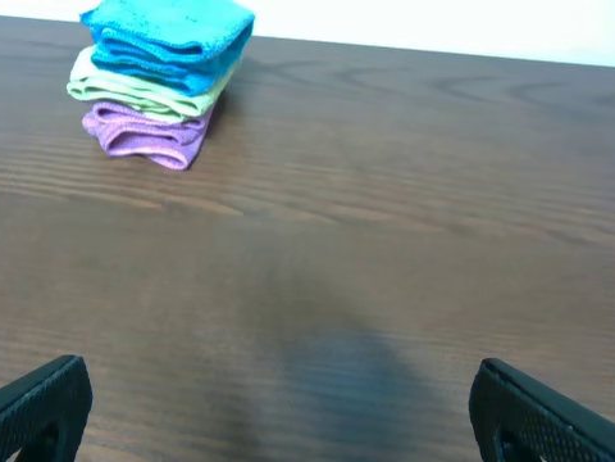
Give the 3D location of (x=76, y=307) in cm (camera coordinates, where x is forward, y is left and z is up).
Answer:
(24.5, 14.2, -4.7)

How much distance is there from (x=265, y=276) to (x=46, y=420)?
204 millimetres

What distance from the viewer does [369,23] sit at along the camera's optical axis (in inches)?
22.31

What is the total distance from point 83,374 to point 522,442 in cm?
9.3

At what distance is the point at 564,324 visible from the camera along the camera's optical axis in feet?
0.918

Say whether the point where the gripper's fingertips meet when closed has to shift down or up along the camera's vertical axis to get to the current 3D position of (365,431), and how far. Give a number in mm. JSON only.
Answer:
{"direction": "down", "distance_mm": 70}

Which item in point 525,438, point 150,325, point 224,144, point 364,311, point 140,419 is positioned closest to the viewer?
point 525,438

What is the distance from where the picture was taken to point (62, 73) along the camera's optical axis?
0.438 m

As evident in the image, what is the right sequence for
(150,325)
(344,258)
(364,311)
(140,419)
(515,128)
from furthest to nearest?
(515,128) > (344,258) > (364,311) > (150,325) > (140,419)

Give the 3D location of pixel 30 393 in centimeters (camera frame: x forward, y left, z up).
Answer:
(7.1, 5.0, -2.9)

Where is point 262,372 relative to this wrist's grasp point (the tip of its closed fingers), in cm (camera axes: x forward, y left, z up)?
(13.7, 1.8, -4.5)

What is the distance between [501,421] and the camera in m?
0.086

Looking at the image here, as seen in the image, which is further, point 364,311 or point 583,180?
point 583,180

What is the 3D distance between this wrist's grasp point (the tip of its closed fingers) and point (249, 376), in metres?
0.145

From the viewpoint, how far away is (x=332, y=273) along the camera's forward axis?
11.28 inches

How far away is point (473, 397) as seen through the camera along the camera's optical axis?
98mm

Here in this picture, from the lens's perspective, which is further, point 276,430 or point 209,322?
point 209,322

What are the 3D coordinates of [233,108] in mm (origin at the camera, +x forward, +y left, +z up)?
(421, 76, 125)

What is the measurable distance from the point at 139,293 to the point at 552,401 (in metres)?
0.237

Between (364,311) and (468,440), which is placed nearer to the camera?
(468,440)

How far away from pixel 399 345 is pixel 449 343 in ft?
0.103

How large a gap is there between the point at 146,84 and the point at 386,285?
0.239 metres

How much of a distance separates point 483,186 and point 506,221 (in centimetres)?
4.3

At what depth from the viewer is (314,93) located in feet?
1.512

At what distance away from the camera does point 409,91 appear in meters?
0.484

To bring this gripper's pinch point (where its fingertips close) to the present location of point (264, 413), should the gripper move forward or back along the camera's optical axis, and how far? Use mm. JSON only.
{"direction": "forward", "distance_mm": 122}

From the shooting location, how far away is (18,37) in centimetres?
49.1
